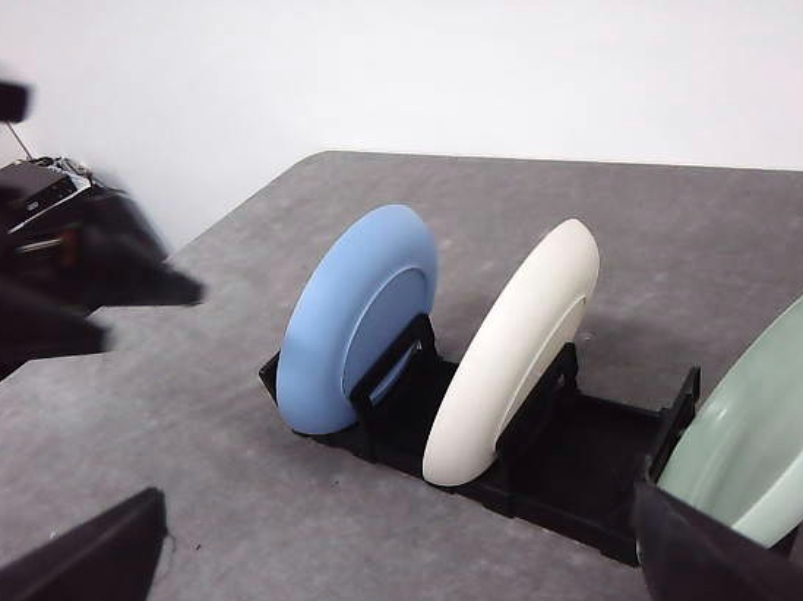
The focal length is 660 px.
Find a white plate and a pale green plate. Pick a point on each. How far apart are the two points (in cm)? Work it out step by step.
White plate: pixel (538, 310), depth ≈ 35.7 cm
Pale green plate: pixel (765, 449), depth ≈ 38.5 cm
Gap across the image ≈ 15.8 cm
Depth gap = 38.5 - 35.7 = 2.8 cm
Total distance = √(gap across the image² + depth gap²) = √(15.8² + 2.8²) = 16.0 cm
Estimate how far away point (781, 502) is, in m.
0.273
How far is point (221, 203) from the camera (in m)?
1.458
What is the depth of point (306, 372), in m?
0.461
